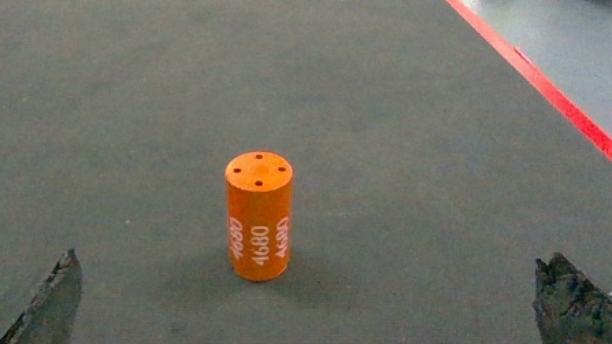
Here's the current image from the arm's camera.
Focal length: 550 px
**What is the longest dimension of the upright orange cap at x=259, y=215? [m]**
approx. 0.088m

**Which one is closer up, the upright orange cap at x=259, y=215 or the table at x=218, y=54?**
the upright orange cap

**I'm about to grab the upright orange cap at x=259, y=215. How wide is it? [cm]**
approx. 4.1cm

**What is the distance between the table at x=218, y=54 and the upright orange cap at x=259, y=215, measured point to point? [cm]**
approx. 43.8cm

